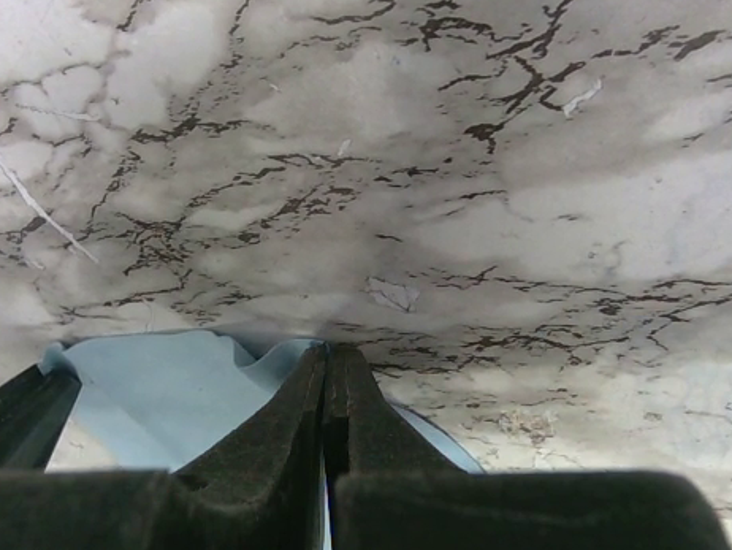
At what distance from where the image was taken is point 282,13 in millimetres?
95

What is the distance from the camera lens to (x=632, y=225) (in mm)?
106

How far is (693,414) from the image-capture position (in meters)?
0.134

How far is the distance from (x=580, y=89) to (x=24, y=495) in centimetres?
8.7

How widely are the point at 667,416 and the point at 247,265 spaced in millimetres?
98

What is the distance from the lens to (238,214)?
127 mm

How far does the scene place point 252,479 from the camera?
2.88 inches

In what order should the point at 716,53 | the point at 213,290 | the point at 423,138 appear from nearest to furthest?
the point at 716,53 < the point at 423,138 < the point at 213,290

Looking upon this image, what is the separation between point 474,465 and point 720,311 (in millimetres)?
79

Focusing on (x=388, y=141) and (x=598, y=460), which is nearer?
(x=388, y=141)

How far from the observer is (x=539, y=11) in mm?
86

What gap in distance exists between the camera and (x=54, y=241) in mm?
148

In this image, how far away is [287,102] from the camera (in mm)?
106

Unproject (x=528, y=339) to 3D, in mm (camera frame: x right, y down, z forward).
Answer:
(34, 14, 131)

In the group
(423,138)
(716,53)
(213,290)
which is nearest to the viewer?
(716,53)

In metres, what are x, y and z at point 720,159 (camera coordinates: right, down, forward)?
(0.053, -0.017, 0.094)

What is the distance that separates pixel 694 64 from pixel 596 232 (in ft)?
0.104

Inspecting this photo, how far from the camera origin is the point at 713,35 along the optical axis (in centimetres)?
8.3

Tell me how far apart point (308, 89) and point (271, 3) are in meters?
0.014

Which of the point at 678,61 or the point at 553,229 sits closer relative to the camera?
the point at 678,61

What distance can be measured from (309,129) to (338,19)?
0.067 feet

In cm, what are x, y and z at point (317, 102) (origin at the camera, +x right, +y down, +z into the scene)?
(-0.8, -2.9, 10.5)

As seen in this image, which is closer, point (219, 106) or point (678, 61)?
point (678, 61)
